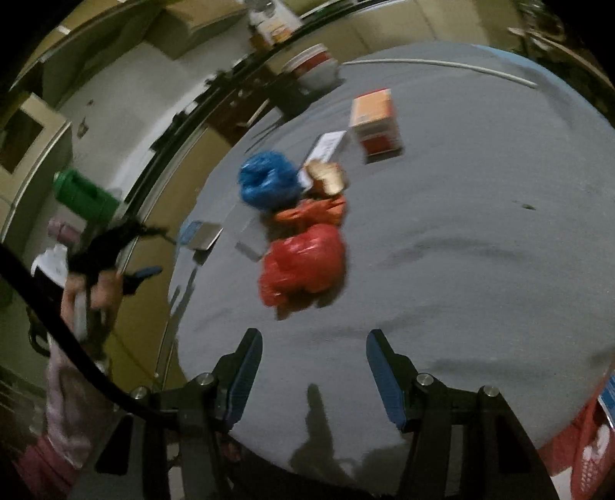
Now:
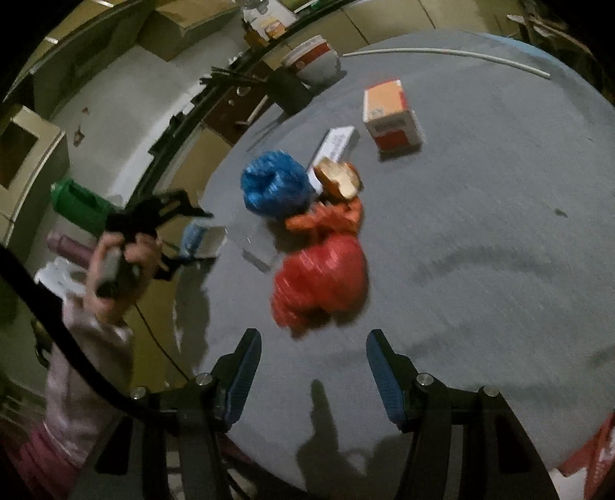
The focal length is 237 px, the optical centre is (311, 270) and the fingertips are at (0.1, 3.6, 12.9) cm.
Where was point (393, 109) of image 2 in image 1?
[379, 116]
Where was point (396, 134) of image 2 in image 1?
[379, 138]
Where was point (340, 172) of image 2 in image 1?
[329, 171]
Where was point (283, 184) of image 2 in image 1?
[277, 180]
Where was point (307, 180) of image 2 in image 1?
[298, 177]
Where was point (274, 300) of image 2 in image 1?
[262, 283]
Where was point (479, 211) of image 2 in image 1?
[451, 206]
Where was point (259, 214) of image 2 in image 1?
[253, 206]
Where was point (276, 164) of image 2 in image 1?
[271, 162]
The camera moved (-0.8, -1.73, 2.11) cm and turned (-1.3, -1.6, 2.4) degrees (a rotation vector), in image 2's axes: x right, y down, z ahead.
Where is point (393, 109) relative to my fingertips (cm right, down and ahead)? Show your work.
Match in image 1: (379, 116)
Lens distortion: too large to triangulate
Depth by eye ≈ 17.2 cm
Right of the camera ≈ 7.6 cm
Down from the camera ≈ -14.9 cm
From the fingertips = (right, down, depth) − fingertips = (7.6, -14.9, 17.2) − (0.1, 3.6, 12.9) = (7.5, -18.5, 4.3) cm
Would closing now pinch that exact spot? no
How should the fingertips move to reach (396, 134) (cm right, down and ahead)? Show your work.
Match in image 1: (379, 138)
Lens distortion: too large to triangulate
Depth by eye ≈ 19.3 cm
Right of the camera ≈ 8.3 cm
Down from the camera ≈ -13.4 cm
From the fingertips = (right, down, depth) − fingertips = (8.3, -13.4, 19.3) − (0.1, 3.6, 12.9) = (8.2, -17.0, 6.4) cm
Would closing now pinch that exact spot? no
